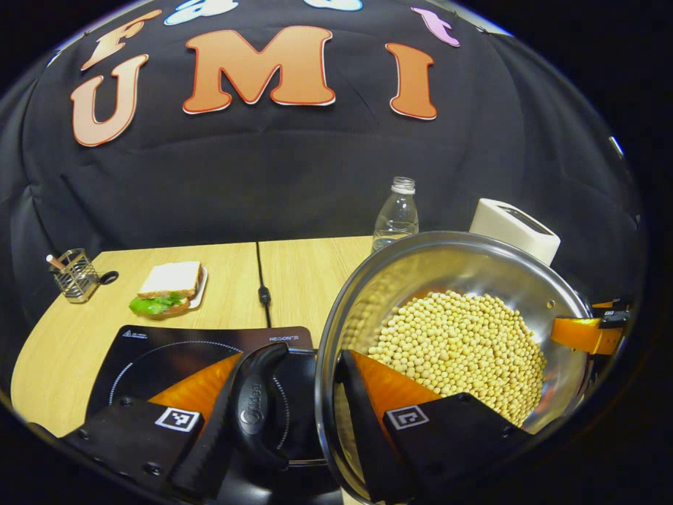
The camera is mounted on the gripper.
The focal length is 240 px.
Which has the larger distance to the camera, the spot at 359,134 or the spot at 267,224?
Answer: That would be the spot at 267,224.
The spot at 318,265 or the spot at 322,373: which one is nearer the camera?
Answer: The closer one is the spot at 322,373.
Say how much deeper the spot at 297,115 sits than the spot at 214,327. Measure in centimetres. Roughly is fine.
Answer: The spot at 297,115 is farther by 12 cm.
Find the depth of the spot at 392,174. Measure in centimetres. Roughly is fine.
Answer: Depth: 57 cm.
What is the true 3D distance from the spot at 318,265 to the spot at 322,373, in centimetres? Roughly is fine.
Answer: Just about 39 cm.
